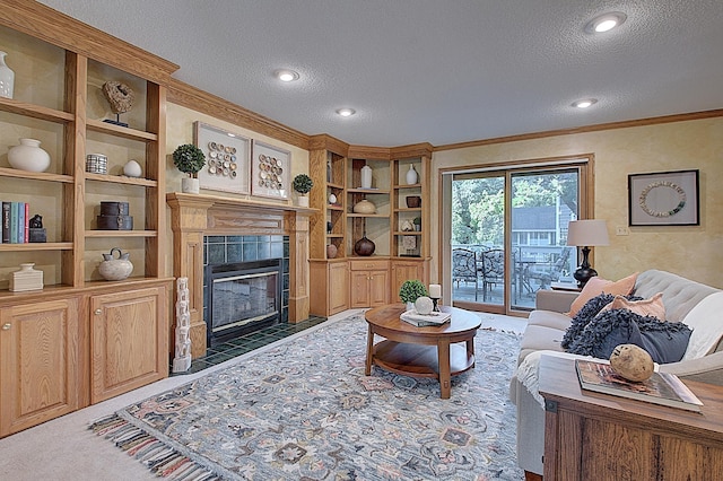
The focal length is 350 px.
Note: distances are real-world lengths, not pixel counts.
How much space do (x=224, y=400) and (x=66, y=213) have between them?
5.60 ft

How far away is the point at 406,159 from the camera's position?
5668mm

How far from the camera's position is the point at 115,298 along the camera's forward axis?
2.49 meters

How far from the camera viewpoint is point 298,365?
121 inches

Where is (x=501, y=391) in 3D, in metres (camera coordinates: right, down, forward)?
(1.03, 1.11, 2.56)

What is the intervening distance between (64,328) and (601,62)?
4286 mm

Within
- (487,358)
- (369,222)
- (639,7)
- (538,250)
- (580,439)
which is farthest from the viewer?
(369,222)

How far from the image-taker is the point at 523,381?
1510 mm

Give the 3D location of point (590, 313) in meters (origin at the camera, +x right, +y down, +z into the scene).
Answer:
(1.41, 0.45, 2.14)

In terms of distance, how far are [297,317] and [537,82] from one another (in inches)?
148

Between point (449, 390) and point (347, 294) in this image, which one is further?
point (347, 294)

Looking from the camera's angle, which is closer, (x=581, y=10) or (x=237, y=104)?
(x=581, y=10)

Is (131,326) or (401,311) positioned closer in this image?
(131,326)

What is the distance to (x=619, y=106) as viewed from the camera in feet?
12.0

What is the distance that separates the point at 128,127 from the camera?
2.83 m

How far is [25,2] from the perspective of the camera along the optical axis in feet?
6.69

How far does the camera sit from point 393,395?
2.51m

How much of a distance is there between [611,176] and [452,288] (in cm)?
261

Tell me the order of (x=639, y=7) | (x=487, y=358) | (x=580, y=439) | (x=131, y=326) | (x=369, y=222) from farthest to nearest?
(x=369, y=222) → (x=487, y=358) → (x=131, y=326) → (x=639, y=7) → (x=580, y=439)

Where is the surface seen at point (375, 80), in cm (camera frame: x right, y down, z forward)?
(12, -141, 308)

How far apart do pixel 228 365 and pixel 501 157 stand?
14.1 ft

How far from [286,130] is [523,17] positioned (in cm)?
305

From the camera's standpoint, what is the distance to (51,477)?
5.45 feet
